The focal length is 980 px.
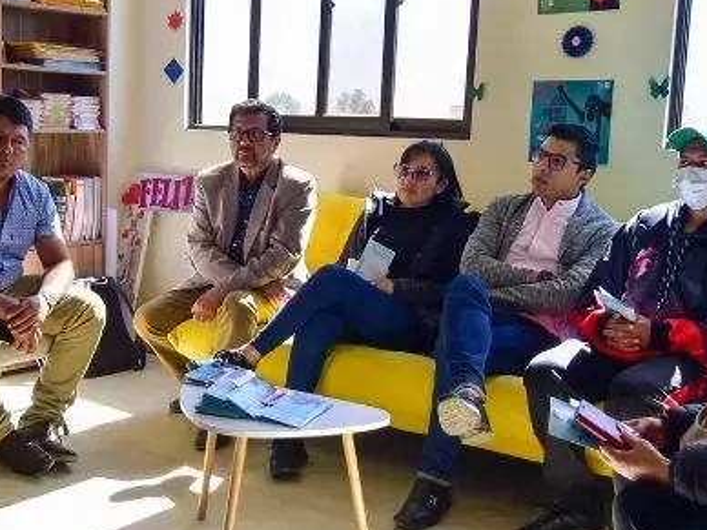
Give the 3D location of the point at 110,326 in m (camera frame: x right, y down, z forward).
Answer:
(-1.06, 0.27, 4.15)

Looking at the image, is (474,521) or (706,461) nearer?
(706,461)

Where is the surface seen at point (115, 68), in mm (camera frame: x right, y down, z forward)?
(-1201, -993, 4783)

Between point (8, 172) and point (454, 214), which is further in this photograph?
point (454, 214)

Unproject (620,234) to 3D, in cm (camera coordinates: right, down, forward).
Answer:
(77, -10, 302)

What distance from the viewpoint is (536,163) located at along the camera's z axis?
3277 millimetres

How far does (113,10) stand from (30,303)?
2305mm

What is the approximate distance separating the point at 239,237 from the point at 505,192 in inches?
42.2

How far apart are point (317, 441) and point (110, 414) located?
0.78m

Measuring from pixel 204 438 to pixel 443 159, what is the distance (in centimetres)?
129

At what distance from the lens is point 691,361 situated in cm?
272

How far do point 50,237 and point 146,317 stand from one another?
1.75ft

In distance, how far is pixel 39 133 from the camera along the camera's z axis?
4384 millimetres

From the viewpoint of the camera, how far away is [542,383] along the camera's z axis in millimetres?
2765

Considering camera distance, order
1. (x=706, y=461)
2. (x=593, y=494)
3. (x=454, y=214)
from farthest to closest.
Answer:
(x=454, y=214) → (x=593, y=494) → (x=706, y=461)

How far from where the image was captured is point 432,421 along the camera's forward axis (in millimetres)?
2923

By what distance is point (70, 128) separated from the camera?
4368 mm

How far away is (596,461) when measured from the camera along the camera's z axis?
2712 mm

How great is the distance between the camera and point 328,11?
4.38 metres

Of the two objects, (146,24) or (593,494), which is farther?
(146,24)

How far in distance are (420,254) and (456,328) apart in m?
0.60

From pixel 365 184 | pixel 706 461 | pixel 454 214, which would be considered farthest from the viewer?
pixel 365 184

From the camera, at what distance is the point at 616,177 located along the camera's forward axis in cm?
370
